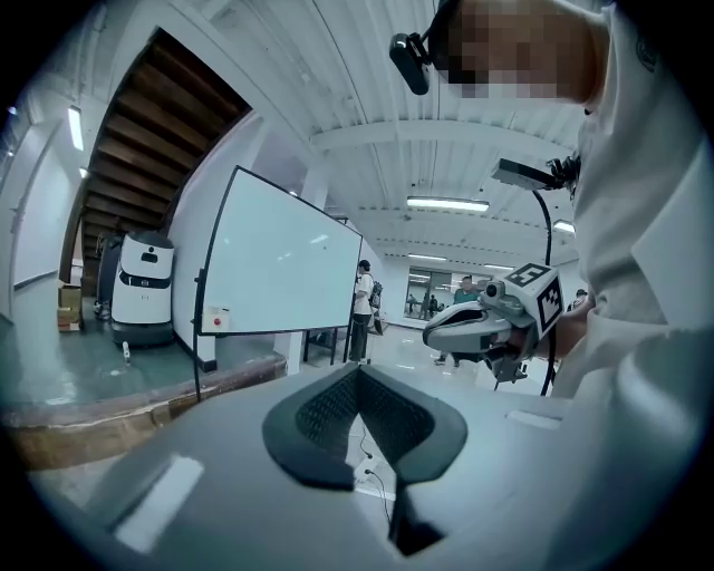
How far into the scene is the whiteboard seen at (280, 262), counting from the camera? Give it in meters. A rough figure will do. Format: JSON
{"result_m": 0.98}
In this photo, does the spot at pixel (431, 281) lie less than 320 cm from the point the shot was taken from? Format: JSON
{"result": false}
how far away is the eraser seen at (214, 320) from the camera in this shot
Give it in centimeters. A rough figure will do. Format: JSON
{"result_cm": 62}
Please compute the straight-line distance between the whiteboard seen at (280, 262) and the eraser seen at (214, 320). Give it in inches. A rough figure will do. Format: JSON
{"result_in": 20}
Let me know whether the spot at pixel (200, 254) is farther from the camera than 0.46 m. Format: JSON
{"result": true}
